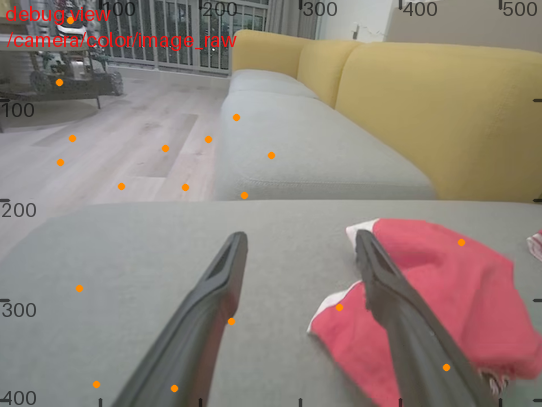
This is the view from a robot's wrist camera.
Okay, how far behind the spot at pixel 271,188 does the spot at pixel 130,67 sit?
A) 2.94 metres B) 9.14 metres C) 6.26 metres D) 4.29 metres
A
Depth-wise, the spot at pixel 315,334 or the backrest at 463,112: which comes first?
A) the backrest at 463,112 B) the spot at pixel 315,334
B
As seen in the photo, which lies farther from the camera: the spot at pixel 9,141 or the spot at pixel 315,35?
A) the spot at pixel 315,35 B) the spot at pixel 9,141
A
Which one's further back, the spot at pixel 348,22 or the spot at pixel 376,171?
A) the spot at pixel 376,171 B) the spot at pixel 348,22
B
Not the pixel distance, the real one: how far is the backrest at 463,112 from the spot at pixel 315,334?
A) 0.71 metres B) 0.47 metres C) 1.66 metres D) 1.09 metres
A
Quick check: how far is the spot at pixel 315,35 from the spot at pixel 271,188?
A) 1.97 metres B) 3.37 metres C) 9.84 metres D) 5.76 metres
B
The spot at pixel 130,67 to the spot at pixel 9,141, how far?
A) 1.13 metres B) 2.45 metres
B
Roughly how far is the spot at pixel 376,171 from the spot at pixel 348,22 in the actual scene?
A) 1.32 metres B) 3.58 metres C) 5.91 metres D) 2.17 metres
D
